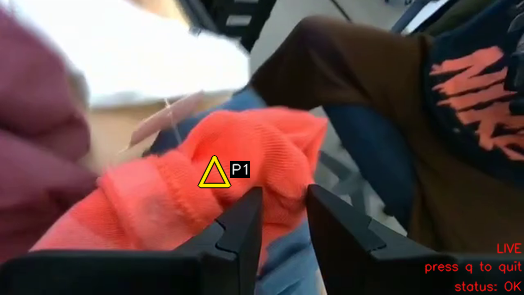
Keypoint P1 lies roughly 36 millimetres from the fingertips.
